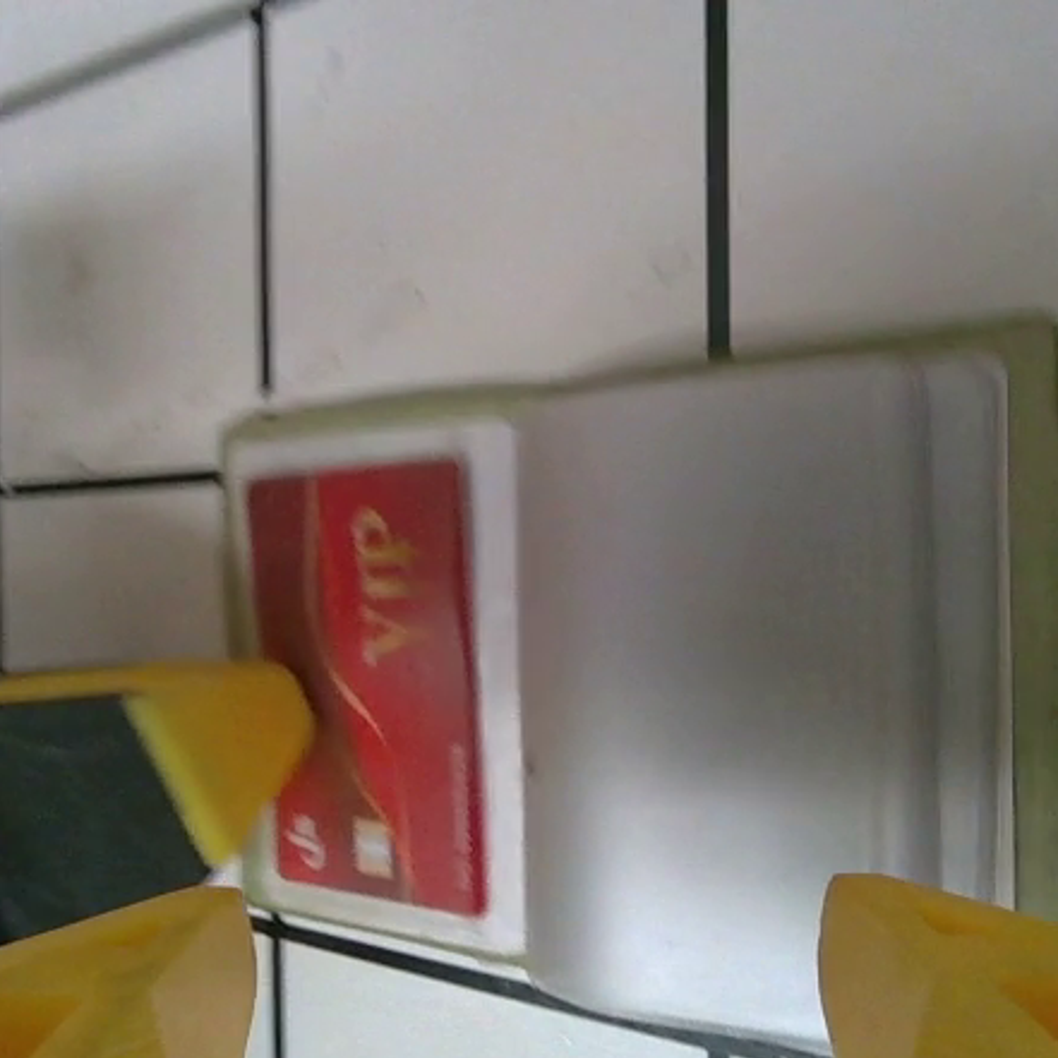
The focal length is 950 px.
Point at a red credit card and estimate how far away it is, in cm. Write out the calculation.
Location: (363, 593)
Opposite edges: (355, 468), (378, 895)
Size in pixels = sqrt((378 - 355)^2 + (895 - 468)^2) = 428 px
Physical size: about 8.4 cm
Distance from the camera = focal length * physical size / size in pixels = 950 * 8.4 / 428 = 18.6 cm
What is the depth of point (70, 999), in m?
0.070
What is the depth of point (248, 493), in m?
0.204
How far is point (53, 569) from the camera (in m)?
0.242
